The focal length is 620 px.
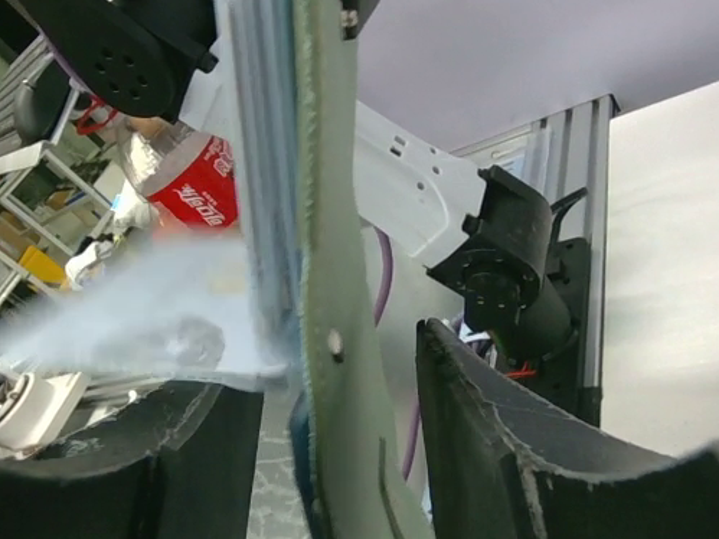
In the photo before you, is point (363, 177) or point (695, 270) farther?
point (695, 270)

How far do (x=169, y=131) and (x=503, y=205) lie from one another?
373 millimetres

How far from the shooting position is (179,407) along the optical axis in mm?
91

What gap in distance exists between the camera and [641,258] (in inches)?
19.73

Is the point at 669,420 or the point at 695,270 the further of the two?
the point at 695,270

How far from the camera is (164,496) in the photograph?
6.1 centimetres

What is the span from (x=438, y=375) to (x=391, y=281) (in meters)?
0.555

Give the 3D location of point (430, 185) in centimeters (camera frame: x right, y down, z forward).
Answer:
(4.5, -5.4, 39.9)

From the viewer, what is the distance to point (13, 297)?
10.956ft

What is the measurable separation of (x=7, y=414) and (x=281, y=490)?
49.6cm

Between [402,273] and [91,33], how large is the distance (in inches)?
16.39

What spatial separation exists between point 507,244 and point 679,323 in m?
0.146

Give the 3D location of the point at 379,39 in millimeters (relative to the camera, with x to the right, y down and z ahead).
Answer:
(22, -256, 688)

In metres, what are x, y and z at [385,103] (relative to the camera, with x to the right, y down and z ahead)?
(0.031, -0.202, 0.754)

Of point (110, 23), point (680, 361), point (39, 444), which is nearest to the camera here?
point (110, 23)

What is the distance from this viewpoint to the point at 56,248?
404.2 cm

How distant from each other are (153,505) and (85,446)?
0.067 ft

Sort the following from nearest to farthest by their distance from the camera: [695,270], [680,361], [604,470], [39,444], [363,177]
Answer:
[604,470]
[363,177]
[680,361]
[695,270]
[39,444]

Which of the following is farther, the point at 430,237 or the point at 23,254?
the point at 23,254

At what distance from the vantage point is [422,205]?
0.399 meters

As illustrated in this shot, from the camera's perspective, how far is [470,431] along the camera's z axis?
0.082 m

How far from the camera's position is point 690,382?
411mm

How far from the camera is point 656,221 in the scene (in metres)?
0.516
